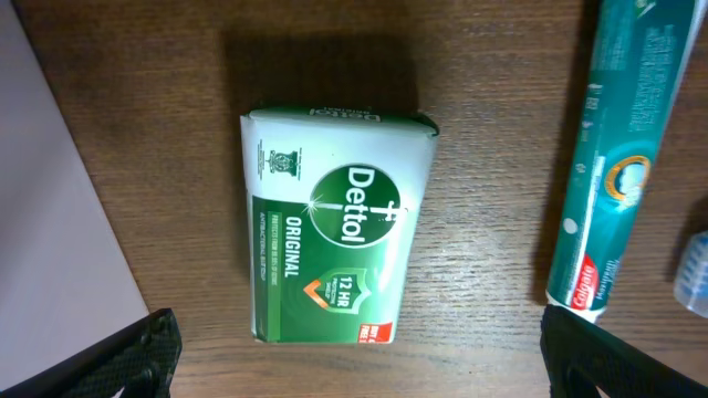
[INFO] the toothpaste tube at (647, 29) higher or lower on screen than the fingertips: higher
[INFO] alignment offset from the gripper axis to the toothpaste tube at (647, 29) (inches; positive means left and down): -3.3, -2.9
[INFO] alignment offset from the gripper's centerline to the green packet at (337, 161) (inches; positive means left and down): 0.1, -1.5
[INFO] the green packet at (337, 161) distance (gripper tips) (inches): 1.8
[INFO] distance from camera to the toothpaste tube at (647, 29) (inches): 4.0
